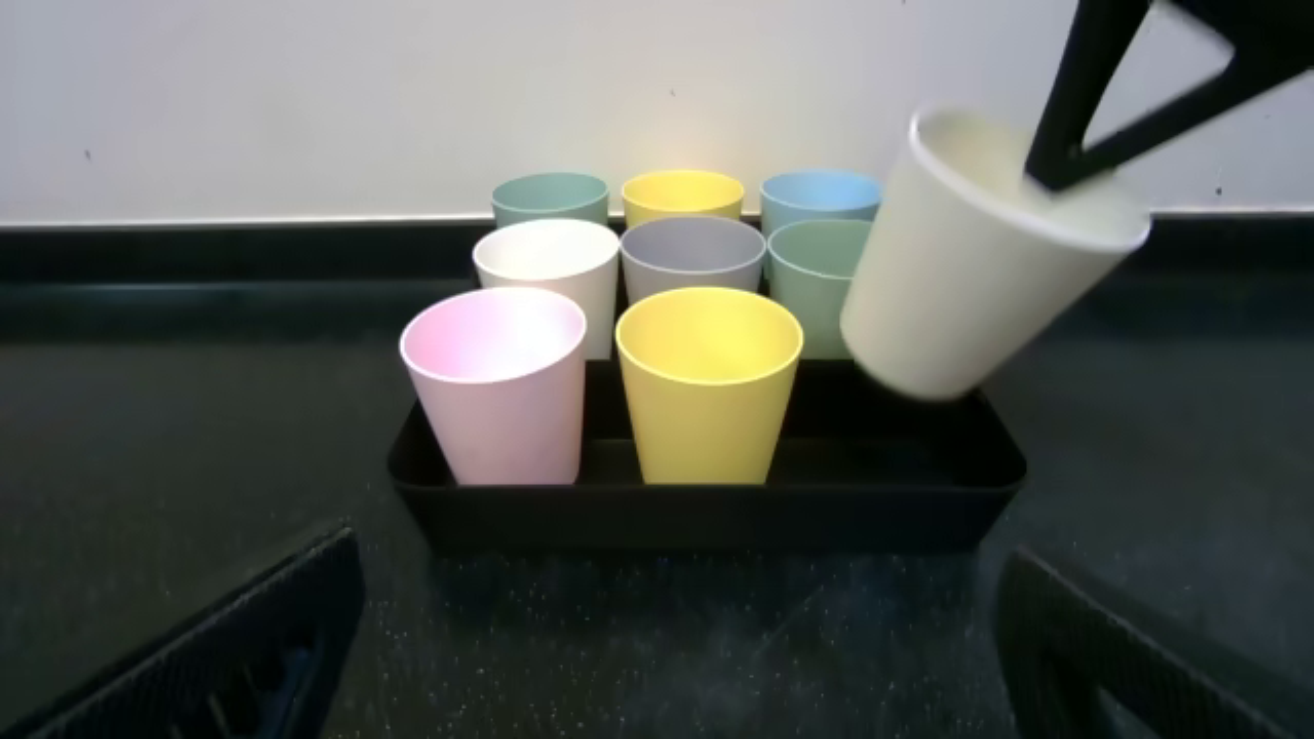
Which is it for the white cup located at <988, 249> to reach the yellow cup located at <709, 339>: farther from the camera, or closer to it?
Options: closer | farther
farther
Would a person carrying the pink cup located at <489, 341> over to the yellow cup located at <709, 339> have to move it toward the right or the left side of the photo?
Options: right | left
right
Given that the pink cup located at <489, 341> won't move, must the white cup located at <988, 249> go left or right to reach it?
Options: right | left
left
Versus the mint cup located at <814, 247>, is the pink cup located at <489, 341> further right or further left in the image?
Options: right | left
left
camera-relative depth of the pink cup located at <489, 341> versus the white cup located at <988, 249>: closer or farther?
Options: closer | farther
farther
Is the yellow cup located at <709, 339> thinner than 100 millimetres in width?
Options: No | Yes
Yes
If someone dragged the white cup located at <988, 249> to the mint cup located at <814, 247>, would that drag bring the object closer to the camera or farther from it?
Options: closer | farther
farther
